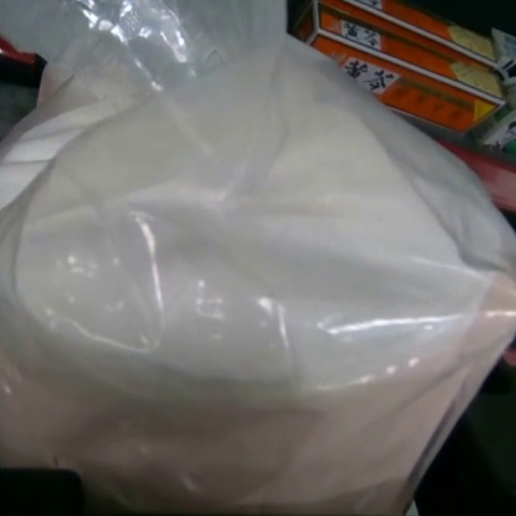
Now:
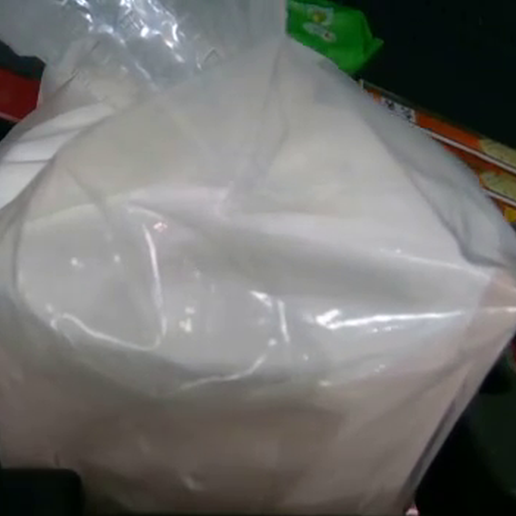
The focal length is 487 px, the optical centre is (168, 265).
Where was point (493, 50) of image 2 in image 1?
out of view
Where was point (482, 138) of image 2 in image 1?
[451, 26]
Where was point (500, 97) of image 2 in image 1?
out of view
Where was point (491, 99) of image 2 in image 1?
out of view
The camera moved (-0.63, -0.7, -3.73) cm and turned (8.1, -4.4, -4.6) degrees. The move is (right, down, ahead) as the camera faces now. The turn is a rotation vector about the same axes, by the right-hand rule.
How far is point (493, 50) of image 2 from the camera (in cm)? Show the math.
Same point in image 1: out of view, so can't triangulate
Estimated depth ≈ 56.1 cm
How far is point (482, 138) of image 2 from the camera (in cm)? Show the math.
Same point in image 1: (451, 26)
Lens distortion: small
With the camera's turn undone = (451, 26) rotated by (-8.1, 4.4, 4.6) degrees = (502, 121)
Parallax in x = 502 - 482 = 20 px
Pixels from centre = 502 - 168 = 334 px
Depth = (focal length * move right - pixels from centre * move ahead) / parallax = (487 * (-0.63) - 334 * (-3.73)) / 20 = (-306.81 - (-1245.82)) / 20 = 939.01 / 20 = 47.0 cm
